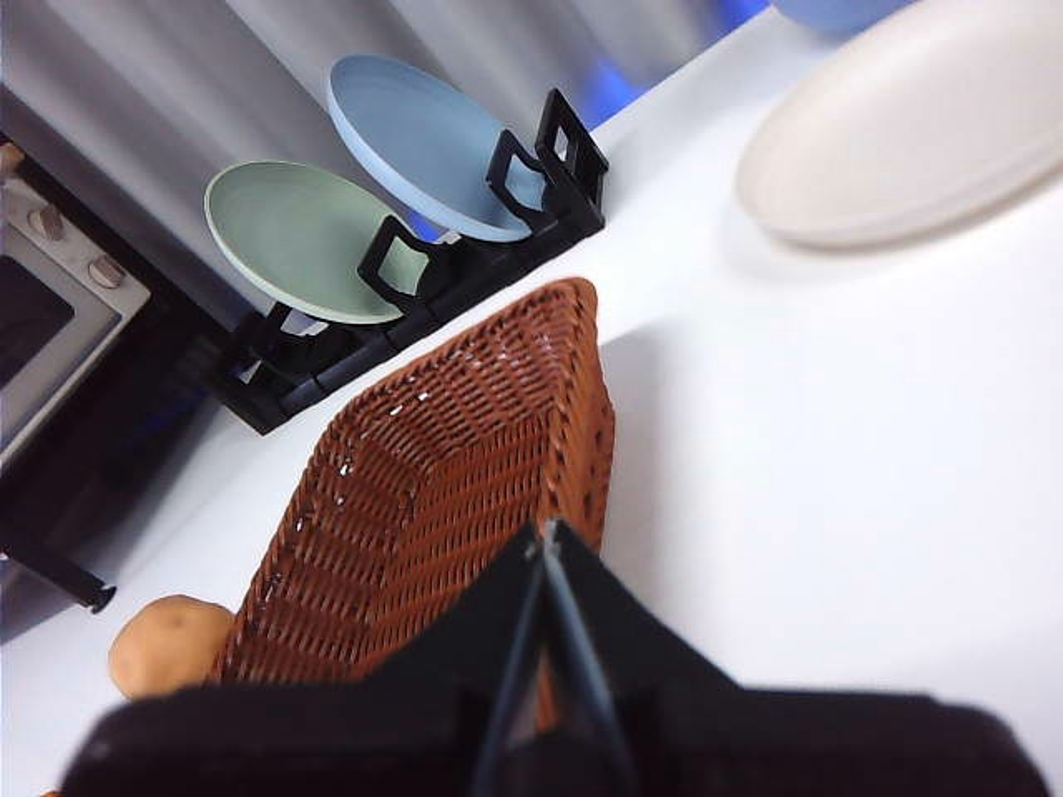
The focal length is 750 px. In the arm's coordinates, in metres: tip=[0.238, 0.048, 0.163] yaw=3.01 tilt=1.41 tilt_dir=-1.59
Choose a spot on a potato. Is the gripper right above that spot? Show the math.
Potato: at (163, 651)
Going straight down, the gripper lands: below the picture
Gap right in the picture ~ -0.267 m
Gap up in the picture ~ 0.151 m
Picture right, in the arm's axes = (cos(yaw), sin(yaw)) = (cos(3.01), sin(3.01)) = (-0.991, 0.131)
Picture up, in the arm's axes = (-sin(yaw), cos(yaw)) = (-0.131, -0.991)
Move = gap right * picture right + gap up * picture up = -0.267 * (-0.991, 0.131) + 0.151 * (-0.131, -0.991) = (0.245, -0.185) m
Target = tip + move = (0.238, 0.048) + (0.245, -0.185) = (0.483, -0.137) m
Distance to move = sqrt(0.245**2 + (-0.185)**2) = 0.307 m
Lined up (within 0.02 m)? 0.307 >= 0.02, so no
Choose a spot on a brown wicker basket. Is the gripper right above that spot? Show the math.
Brown wicker basket: at (485, 439)
Going straight down, the gripper lands: below the picture
Gap right in the picture ~ -0.122 m
Gap up in the picture ~ 0.271 m
Picture right, in the arm's axes = (cos(yaw), sin(yaw)) = (cos(3.01), sin(3.01)) = (-0.991, 0.131)
Picture up, in the arm's axes = (-sin(yaw), cos(yaw)) = (-0.131, -0.991)
Move = gap right * picture right + gap up * picture up = -0.122 * (-0.991, 0.131) + 0.271 * (-0.131, -0.991) = (0.085, -0.285) m
Target = tip + move = (0.238, 0.048) + (0.085, -0.285) = (0.323, -0.237) m
Distance to move = sqrt(0.085**2 + (-0.285)**2) = 0.297 m
Lined up (within 0.02 m)? 0.297 >= 0.02, so no
